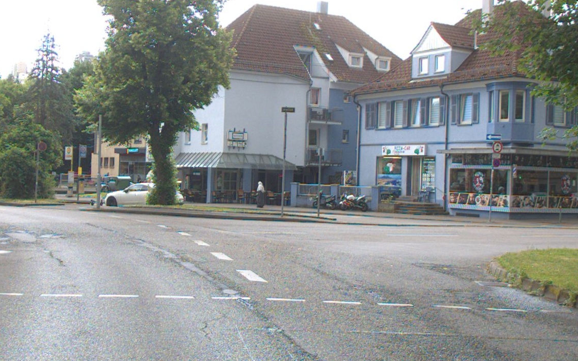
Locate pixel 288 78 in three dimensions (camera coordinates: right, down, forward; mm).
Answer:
(-25, -6849, 58397)

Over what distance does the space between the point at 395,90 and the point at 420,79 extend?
1.77 m

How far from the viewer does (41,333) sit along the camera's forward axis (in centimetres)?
773

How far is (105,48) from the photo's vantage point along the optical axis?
124 feet

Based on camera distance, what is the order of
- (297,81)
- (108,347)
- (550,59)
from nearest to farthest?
(108,347), (550,59), (297,81)

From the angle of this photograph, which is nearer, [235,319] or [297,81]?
[235,319]

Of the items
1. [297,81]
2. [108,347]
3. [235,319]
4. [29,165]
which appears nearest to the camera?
[108,347]

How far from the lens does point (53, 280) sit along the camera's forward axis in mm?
11392

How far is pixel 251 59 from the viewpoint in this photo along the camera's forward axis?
58.1 m

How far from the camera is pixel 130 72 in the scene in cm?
3784

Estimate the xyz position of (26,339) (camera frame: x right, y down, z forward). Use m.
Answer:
(-2.37, 1.37, 7.30)

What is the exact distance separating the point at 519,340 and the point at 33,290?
5.93 meters

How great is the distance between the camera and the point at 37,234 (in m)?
20.1

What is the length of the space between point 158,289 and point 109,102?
2699 centimetres

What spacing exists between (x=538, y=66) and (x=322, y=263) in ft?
17.2

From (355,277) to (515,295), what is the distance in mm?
2509

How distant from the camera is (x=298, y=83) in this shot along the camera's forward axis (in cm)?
5860

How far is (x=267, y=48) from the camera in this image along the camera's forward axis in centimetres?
6004

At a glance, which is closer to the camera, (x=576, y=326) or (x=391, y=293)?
(x=576, y=326)

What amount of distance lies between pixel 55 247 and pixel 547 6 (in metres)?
11.6

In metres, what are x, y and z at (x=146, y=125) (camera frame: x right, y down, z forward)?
(-6.49, -2.39, 37.34)

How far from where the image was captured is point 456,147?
47966 mm

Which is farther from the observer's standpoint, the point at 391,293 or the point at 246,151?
the point at 246,151
